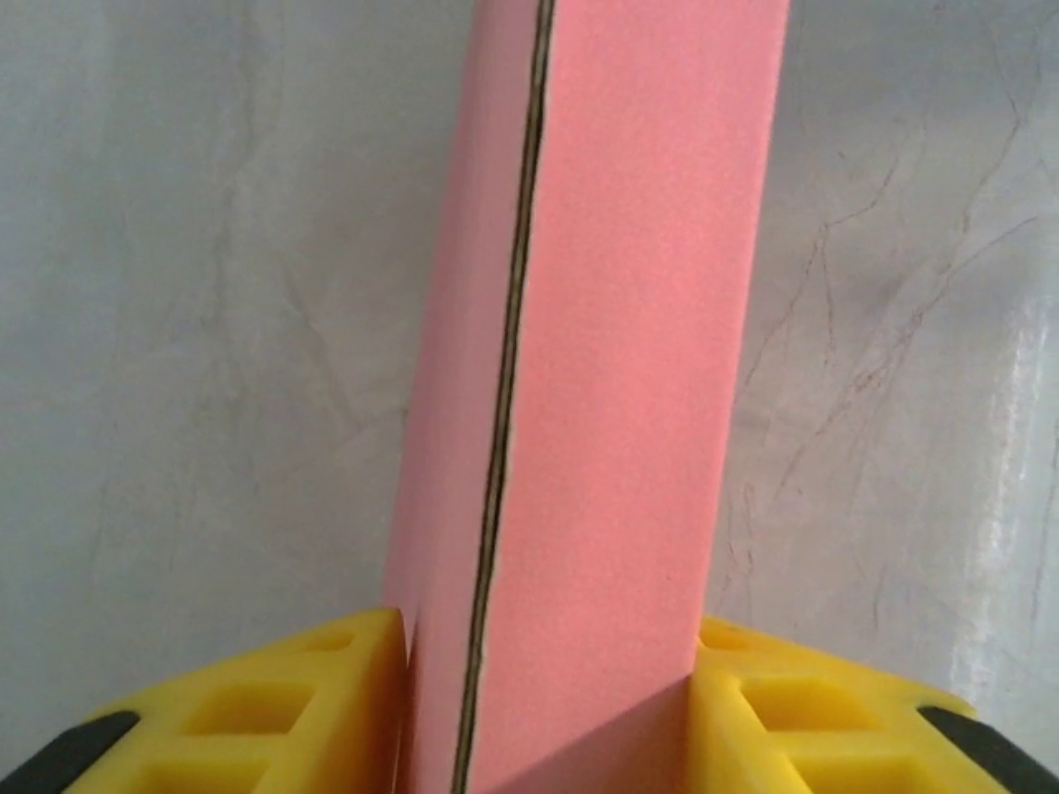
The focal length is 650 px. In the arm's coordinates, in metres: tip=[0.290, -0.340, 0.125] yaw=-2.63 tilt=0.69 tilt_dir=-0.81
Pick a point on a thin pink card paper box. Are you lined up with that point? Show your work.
Thin pink card paper box: at (583, 323)
Where the gripper would land if lowered straight down: (525, 645)
Error right in the image: about 0.014 m
Error up in the image: about 0.035 m
Image right, in the arm's axes = (cos(yaw), sin(yaw)) = (cos(-2.63), sin(-2.63)) = (-0.872, -0.490)
Image up, in the arm's axes = (-sin(yaw), cos(yaw)) = (0.490, -0.872)
Move = error right * image right + error up * image up = 0.014 * (-0.872, -0.490) + 0.035 * (0.490, -0.872) = (0.005, -0.037) m
Target = tip + move = (0.290, -0.340) + (0.005, -0.037) = (0.295, -0.377) m
Length of the move = sqrt(0.005^2 + (-0.037)^2) = 0.037 m
Lined up (within 0.02 m)? 0.037 >= 0.02, so no
